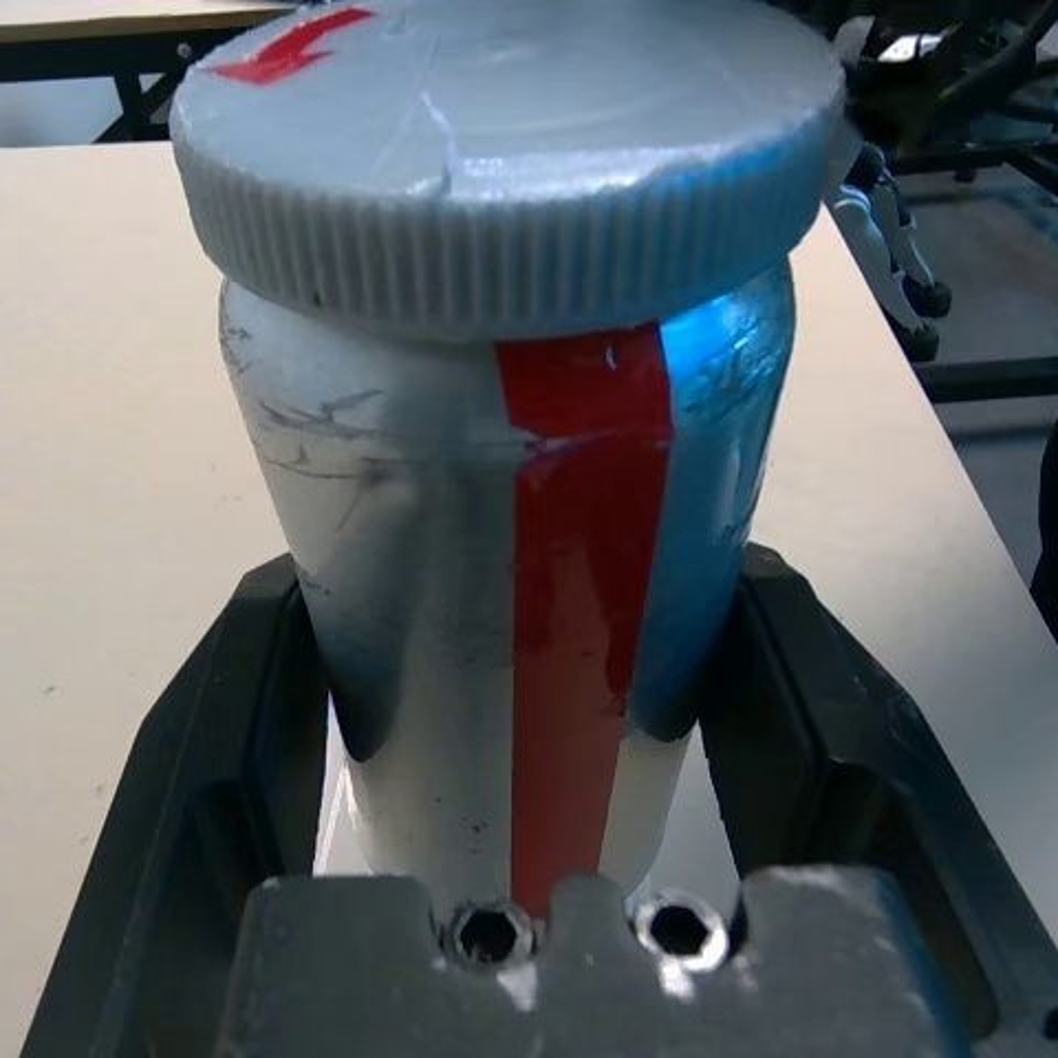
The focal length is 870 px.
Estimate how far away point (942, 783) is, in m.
0.083
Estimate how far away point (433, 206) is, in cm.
6.2
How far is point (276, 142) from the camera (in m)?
0.070
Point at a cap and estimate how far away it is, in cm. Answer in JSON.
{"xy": [408, 166], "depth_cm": 6.5}
